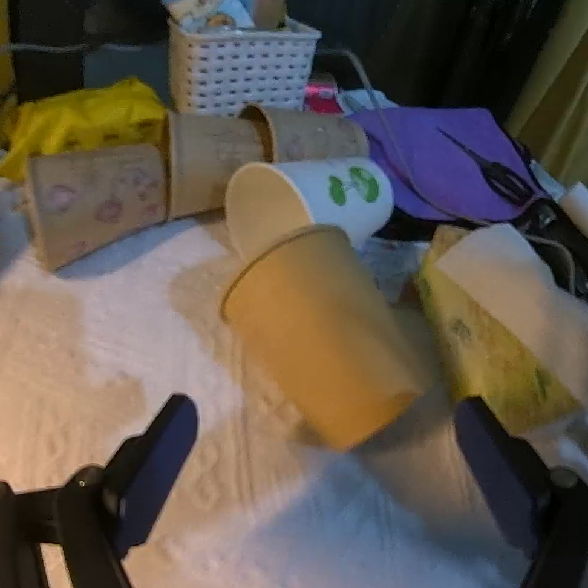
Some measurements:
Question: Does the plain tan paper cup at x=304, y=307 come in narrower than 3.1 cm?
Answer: no

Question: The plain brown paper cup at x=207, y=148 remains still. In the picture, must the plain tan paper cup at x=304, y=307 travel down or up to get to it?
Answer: up

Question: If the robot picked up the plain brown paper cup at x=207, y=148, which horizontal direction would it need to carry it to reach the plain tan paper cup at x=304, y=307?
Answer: right

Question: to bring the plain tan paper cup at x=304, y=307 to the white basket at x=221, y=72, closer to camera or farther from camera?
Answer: farther

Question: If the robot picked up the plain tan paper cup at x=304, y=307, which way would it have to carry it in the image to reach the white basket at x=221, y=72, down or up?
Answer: up

